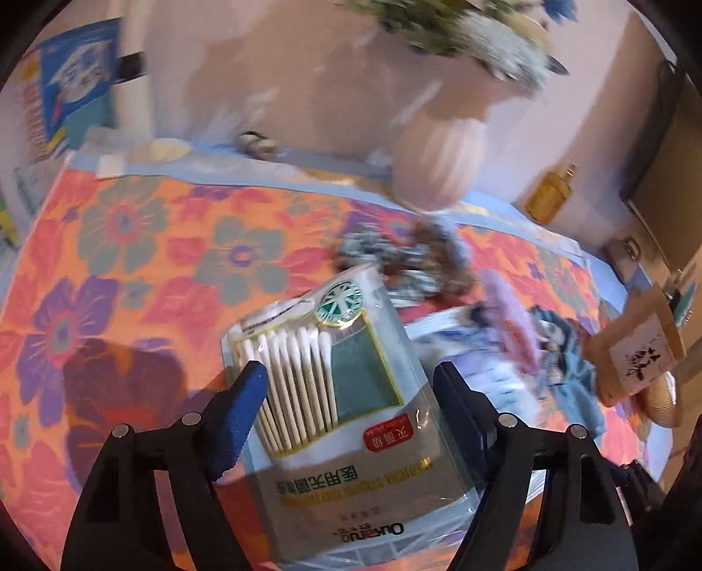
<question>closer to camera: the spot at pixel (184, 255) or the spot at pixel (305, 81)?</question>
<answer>spot at pixel (184, 255)</answer>
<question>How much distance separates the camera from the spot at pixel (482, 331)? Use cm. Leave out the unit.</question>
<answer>16</answer>
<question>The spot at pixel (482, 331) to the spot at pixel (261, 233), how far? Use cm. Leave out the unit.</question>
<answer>17</answer>
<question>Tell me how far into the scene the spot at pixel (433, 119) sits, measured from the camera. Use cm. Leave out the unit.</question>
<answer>20</answer>
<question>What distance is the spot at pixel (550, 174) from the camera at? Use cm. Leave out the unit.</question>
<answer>33</answer>
